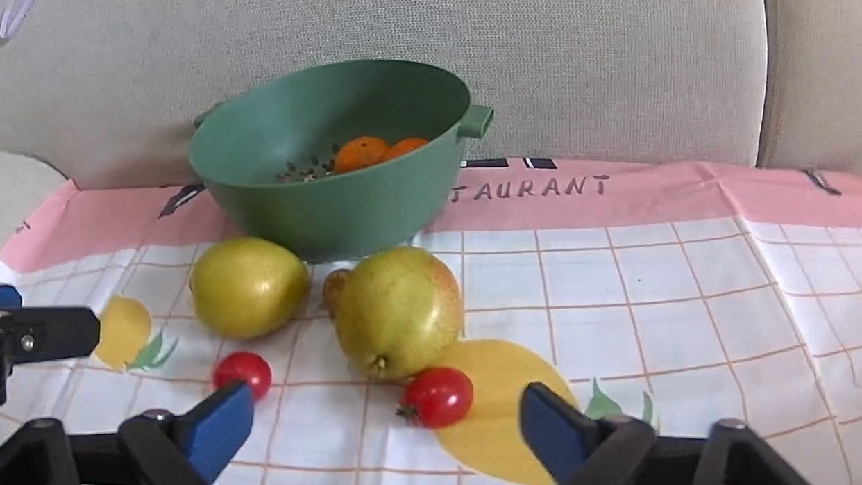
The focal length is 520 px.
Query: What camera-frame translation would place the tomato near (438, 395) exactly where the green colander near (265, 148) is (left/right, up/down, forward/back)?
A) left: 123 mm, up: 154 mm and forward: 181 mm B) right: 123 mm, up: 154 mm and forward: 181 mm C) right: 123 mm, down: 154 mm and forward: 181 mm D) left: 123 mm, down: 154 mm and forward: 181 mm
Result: A
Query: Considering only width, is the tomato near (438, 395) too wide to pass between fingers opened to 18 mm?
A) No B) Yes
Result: B
